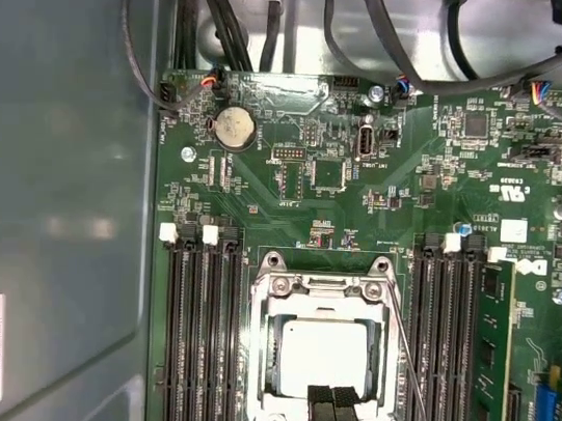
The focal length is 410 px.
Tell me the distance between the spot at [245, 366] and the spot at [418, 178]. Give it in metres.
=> Straight line: 0.131 m.
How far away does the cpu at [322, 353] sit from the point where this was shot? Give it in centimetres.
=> I'd estimate 20.0 cm.
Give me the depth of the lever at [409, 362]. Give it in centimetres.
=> 20.1 cm.
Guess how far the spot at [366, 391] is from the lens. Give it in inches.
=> Maybe 7.9 in.
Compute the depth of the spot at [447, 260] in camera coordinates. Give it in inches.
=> The camera is 7.8 in from the spot at [447, 260].
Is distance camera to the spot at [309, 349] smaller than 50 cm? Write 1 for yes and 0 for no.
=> 1
